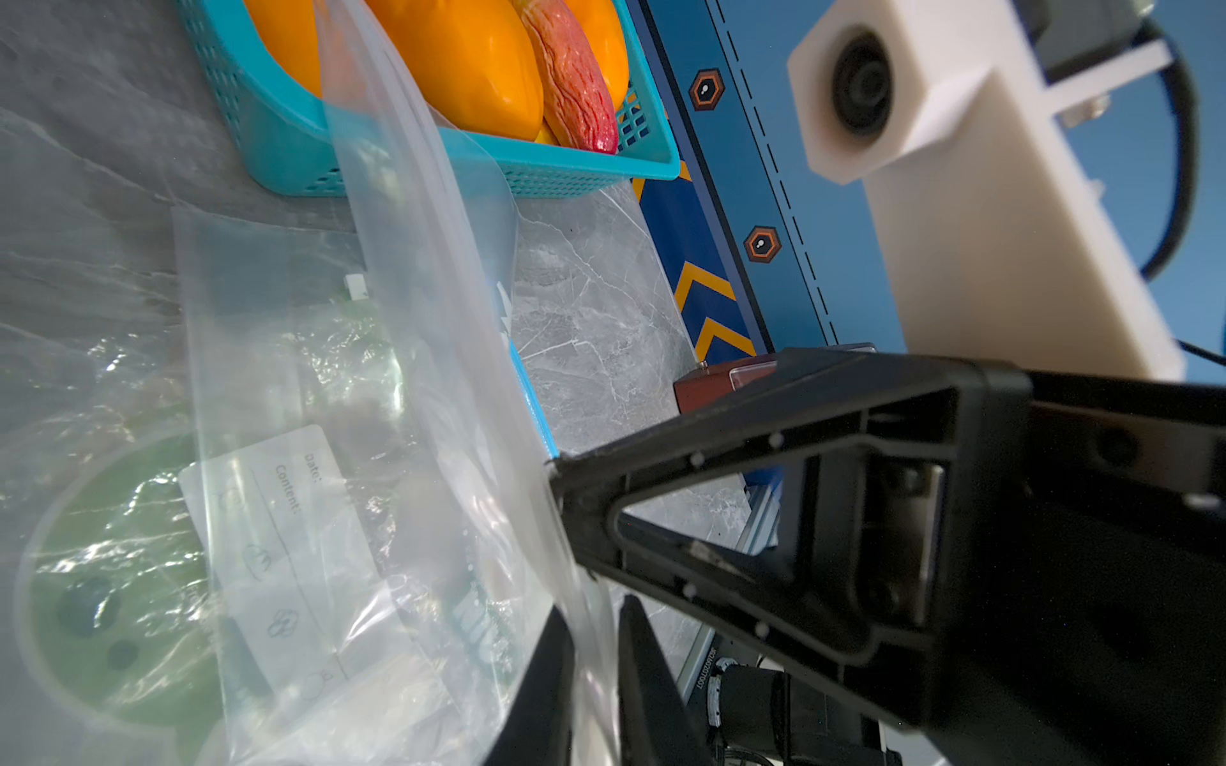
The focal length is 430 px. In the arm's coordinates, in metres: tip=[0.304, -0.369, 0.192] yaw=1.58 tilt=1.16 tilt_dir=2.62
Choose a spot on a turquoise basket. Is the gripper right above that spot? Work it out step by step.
Turquoise basket: at (278, 163)
Going straight down, the gripper lands at: (312, 606)
Gap right in the image ≈ -0.072 m
Gap up in the image ≈ 0.171 m
Image right, in the arm's axes = (cos(yaw), sin(yaw)) = (cos(1.58), sin(1.58)) = (-0.009, 1.000)
Image up, in the arm's axes = (-sin(yaw), cos(yaw)) = (-1.000, -0.009)
Move = gap right * image right + gap up * image up = -0.072 * (-0.009, 1.000) + 0.171 * (-1.000, -0.009) = (-0.170, -0.074) m
Goal = tip + move = (0.304, -0.369) + (-0.170, -0.074) = (0.134, -0.443) m
Length of the move = sqrt((-0.170)^2 + (-0.074)^2) = 0.185 m
Lined up (within 0.02 m)? 0.185 >= 0.02, so no
